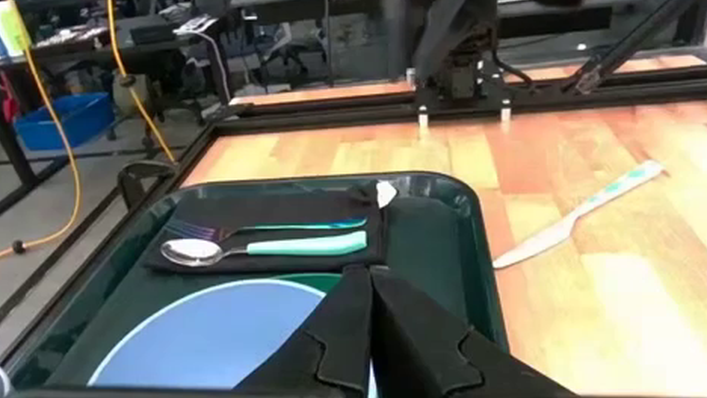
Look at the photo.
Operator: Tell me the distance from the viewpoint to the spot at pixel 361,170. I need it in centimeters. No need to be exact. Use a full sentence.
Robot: Measured from the camera, the spot at pixel 361,170 is 60 cm away.
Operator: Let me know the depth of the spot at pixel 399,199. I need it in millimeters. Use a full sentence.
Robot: The distance from the camera to the spot at pixel 399,199 is 523 mm.
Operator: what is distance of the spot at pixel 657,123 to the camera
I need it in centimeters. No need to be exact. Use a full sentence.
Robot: The distance from the camera to the spot at pixel 657,123 is 62 cm.
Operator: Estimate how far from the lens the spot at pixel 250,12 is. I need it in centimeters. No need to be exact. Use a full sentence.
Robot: Seen from the camera, the spot at pixel 250,12 lies at a depth of 103 cm.
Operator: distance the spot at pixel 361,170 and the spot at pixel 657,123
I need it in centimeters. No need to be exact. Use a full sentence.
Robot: The distance from the spot at pixel 361,170 to the spot at pixel 657,123 is 36 cm.
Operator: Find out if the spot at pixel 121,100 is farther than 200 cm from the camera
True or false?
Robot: True
